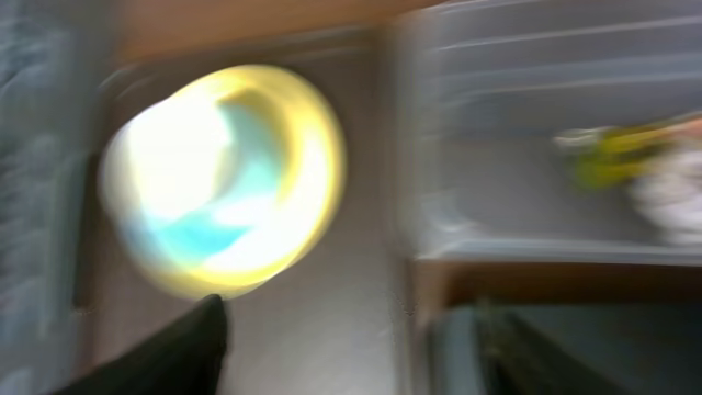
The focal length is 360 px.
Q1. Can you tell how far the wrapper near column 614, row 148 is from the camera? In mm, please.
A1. 228 mm

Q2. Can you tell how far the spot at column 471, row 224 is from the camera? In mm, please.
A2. 258 mm

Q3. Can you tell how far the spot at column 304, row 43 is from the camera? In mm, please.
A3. 310 mm

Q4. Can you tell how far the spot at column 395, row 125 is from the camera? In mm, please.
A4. 286 mm

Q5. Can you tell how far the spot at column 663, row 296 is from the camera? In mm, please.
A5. 229 mm

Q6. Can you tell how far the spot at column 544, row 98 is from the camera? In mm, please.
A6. 261 mm

